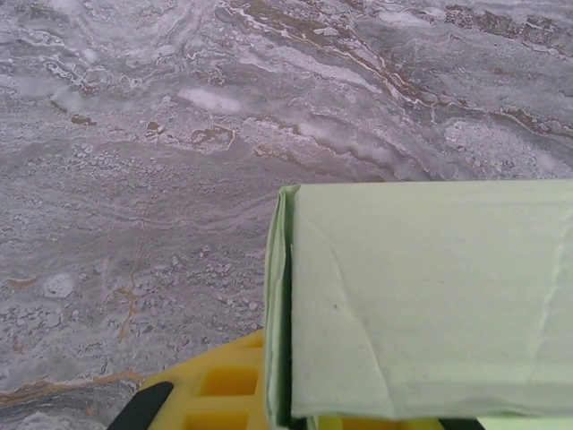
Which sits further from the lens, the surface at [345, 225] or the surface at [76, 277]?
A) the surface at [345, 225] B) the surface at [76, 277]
B
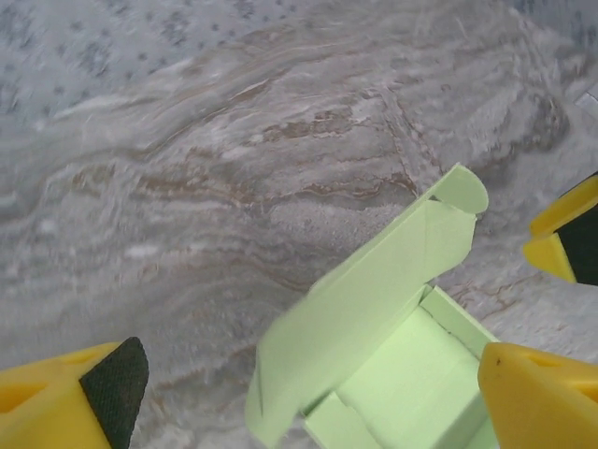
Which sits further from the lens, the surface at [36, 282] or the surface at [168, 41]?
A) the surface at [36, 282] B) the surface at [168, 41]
B
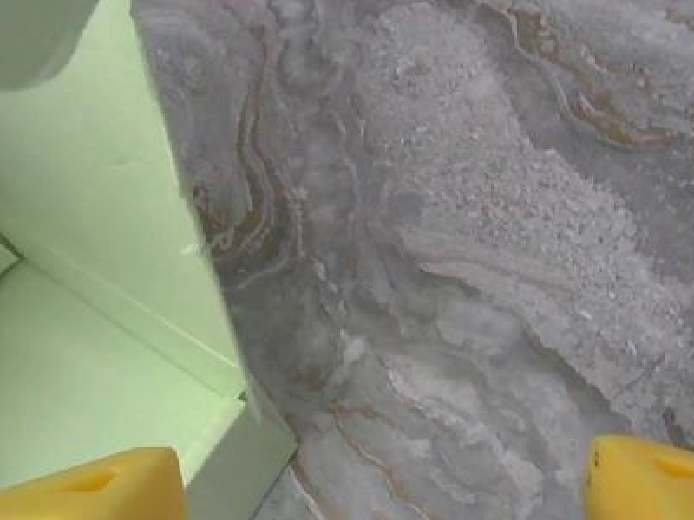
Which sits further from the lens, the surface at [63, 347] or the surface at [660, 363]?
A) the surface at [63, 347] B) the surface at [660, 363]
A
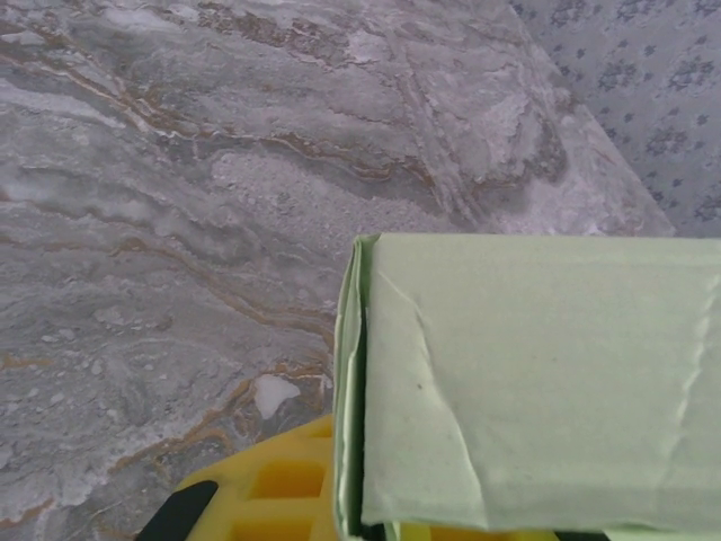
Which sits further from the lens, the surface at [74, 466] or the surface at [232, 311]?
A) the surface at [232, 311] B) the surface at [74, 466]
A
